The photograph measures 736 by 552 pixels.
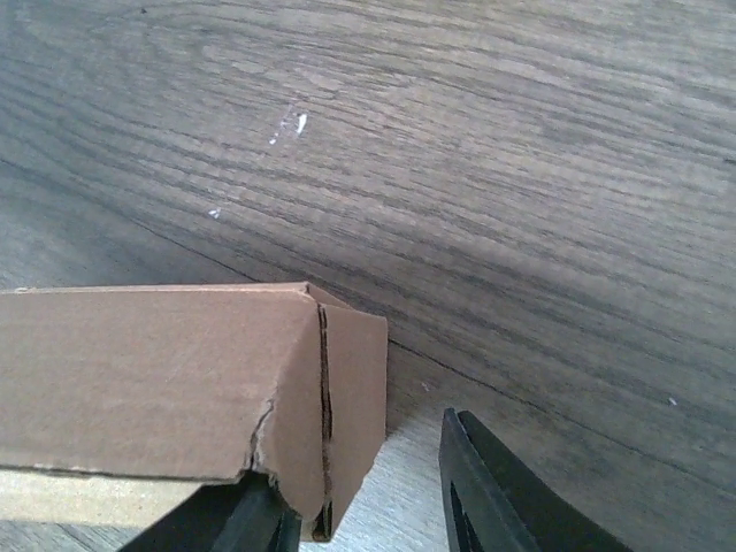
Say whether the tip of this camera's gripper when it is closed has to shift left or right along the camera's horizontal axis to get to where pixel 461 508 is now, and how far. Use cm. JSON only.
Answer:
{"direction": "right", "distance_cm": 1.7}

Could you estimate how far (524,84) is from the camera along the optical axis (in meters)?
0.210

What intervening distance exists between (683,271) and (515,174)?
7.7 centimetres

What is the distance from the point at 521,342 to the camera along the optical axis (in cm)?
18.1

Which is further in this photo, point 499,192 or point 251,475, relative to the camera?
point 499,192

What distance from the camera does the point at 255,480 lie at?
6.7 cm

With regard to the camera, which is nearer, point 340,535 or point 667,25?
point 340,535

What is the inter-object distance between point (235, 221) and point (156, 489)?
17.2cm

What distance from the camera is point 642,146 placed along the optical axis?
7.52 inches

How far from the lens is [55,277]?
237mm

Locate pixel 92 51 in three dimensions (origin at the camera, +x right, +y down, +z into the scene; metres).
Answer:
(-0.170, -0.140, 0.276)

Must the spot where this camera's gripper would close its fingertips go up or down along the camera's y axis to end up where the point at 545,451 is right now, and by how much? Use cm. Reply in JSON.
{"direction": "down", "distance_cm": 3.2}

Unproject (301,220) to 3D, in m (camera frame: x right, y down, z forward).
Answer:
(-0.031, -0.027, 0.216)

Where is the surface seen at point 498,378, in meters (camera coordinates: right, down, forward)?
(0.053, 0.041, 0.179)

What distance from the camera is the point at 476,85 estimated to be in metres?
0.215

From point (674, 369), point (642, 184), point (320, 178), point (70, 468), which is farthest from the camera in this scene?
point (320, 178)

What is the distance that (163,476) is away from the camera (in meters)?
0.063

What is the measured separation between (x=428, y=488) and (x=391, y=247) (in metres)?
0.100

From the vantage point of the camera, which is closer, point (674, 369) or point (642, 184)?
point (674, 369)

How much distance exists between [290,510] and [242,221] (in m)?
0.166

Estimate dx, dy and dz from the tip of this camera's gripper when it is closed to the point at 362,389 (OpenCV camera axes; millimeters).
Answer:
(-2, -1, 39)

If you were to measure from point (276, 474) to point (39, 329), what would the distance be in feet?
0.223

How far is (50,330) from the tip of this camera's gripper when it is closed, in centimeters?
7.4

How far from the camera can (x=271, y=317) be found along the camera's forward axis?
0.090m

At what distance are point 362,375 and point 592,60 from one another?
18.3cm

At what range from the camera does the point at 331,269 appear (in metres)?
0.206

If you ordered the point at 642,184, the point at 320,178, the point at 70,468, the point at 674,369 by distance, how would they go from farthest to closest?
1. the point at 320,178
2. the point at 642,184
3. the point at 674,369
4. the point at 70,468
